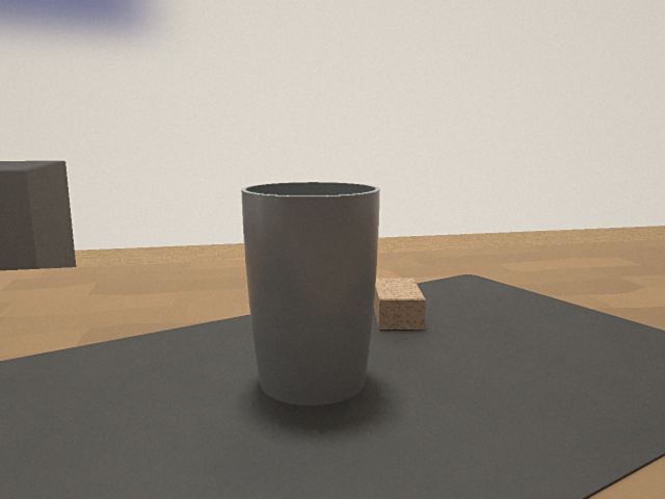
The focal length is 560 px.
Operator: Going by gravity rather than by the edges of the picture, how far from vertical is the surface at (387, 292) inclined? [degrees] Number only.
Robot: 90
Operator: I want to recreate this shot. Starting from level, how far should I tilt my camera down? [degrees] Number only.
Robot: 12
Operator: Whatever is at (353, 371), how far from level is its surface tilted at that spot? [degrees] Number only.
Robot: 84
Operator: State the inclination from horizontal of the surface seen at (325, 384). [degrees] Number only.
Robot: 83
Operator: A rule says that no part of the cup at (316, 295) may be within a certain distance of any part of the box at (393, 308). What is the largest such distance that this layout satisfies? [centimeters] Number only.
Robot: 6
